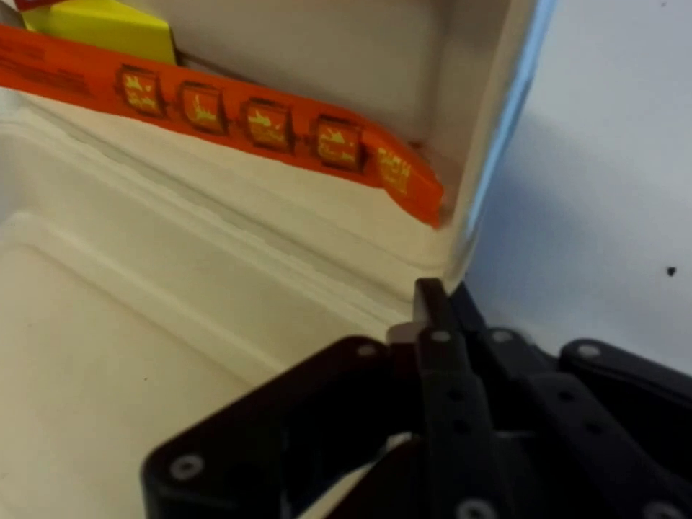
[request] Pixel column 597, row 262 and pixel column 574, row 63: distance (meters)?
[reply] 0.079 m
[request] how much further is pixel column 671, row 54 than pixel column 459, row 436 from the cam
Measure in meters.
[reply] 0.101 m
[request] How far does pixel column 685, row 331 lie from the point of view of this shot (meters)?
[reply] 0.214 m
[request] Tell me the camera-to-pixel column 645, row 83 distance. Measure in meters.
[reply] 0.193 m
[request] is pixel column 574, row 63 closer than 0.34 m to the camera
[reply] Yep
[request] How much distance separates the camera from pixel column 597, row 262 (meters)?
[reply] 0.218 m
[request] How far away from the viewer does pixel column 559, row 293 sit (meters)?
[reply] 0.227 m
